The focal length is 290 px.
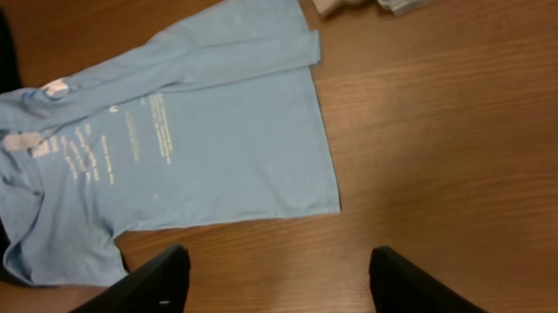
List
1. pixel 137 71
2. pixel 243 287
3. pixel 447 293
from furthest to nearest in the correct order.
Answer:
pixel 137 71 > pixel 243 287 > pixel 447 293

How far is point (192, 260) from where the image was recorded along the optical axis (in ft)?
1.554

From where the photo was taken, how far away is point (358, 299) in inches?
15.87

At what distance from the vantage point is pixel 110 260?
1.701ft

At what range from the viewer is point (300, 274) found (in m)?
0.425

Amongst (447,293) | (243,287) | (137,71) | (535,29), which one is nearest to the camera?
(447,293)

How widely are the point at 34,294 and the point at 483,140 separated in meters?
0.823

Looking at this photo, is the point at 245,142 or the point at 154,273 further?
the point at 245,142

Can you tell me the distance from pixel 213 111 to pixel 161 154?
0.118 meters

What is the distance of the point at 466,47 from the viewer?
1.178 ft

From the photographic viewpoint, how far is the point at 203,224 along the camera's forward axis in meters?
0.467

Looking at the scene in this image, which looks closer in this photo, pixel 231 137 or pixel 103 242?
pixel 231 137

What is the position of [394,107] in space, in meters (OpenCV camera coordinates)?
(0.152, -0.065, 0.384)

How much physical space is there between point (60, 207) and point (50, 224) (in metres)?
0.037

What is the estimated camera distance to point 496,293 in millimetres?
357

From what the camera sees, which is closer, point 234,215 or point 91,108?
point 234,215

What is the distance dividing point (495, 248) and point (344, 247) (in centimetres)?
18.2

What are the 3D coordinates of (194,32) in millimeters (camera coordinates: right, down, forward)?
(-135, -198, 462)

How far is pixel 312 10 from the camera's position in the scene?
41.0 cm

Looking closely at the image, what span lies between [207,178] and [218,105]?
117mm

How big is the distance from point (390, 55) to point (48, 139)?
622 mm

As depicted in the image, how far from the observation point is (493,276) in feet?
1.173

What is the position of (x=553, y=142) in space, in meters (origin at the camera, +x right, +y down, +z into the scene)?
(0.320, -0.017, 0.338)
